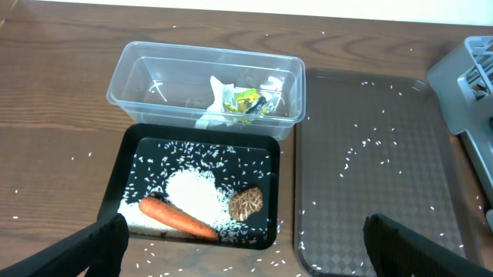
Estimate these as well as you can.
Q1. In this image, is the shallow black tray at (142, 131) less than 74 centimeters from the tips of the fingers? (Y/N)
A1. Y

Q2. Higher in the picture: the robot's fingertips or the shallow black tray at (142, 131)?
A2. In the picture, the shallow black tray at (142, 131) appears higher than the robot's fingertips.

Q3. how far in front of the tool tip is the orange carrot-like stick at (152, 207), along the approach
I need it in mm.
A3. Close to 232 millimeters.

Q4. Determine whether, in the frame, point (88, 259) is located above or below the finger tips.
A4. Point (88, 259) appears below the finger tips in the frame.

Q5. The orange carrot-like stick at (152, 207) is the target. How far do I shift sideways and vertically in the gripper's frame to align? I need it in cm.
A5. The gripper should go 14.9 centimeters to the left and 19.6 centimeters down.

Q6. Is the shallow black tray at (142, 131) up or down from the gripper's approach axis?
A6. To aim directly at the shallow black tray at (142, 131), the end effector must shift, in its own frame, down.

